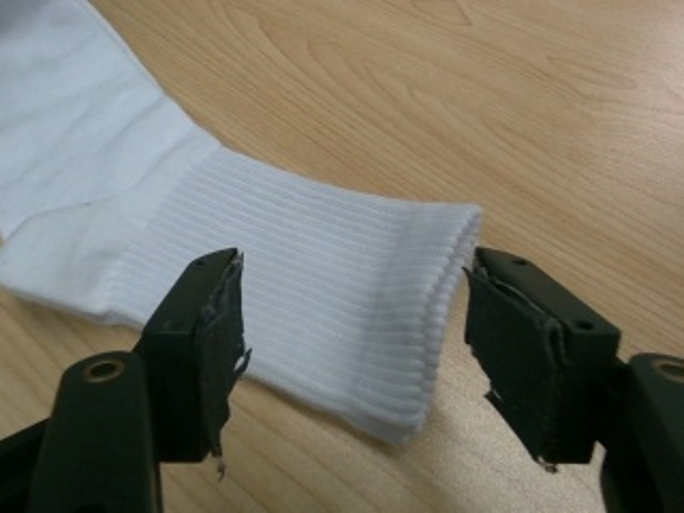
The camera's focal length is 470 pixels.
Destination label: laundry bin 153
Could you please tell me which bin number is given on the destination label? The label gives bin number 153.
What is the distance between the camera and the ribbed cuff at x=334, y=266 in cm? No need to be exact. Somewhere near 15 centimeters.
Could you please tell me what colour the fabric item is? The fabric item is white.
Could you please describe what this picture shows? A white sock with a ribbed cuff lies on a wood-grain surface, with the two dark, worn fingers of a gripper on either side of its open end.
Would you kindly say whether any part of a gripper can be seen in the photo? Yes, it can.
